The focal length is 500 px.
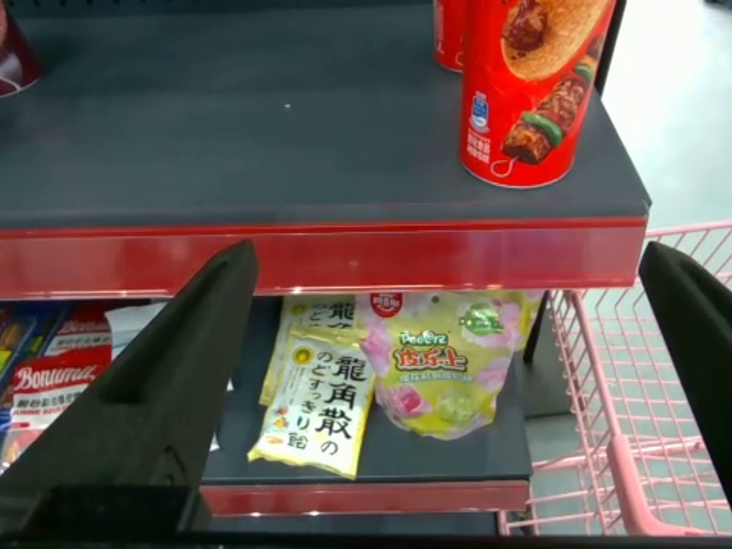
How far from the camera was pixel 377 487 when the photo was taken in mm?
584

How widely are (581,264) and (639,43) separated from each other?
7.591ft

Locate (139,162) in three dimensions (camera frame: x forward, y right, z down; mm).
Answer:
(317, -138, -69)

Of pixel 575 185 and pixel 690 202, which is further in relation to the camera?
pixel 690 202

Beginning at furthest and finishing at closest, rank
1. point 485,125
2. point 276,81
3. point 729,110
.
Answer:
point 729,110 > point 276,81 > point 485,125

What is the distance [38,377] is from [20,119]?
17.21 inches

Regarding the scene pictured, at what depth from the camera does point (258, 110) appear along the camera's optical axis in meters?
0.35

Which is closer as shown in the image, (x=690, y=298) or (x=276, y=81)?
(x=690, y=298)

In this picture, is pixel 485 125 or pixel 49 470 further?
pixel 485 125

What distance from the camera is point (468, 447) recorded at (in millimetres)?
592

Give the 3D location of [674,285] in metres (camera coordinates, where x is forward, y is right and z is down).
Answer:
(0.103, 0.068, 0.003)

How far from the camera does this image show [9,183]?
0.31 meters

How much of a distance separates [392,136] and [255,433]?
0.45 meters

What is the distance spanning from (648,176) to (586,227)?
1.58m

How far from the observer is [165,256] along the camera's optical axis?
287 mm

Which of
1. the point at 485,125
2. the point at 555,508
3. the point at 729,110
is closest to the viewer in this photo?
the point at 485,125

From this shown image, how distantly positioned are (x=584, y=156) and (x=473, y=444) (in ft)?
1.36

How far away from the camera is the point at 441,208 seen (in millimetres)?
266

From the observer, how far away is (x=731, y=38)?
2.03 metres

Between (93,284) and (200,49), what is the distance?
9.12 inches

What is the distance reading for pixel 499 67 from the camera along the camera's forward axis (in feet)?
0.75

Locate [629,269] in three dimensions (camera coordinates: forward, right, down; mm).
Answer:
(270, 150, -3)

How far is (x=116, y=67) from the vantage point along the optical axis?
1.342 ft
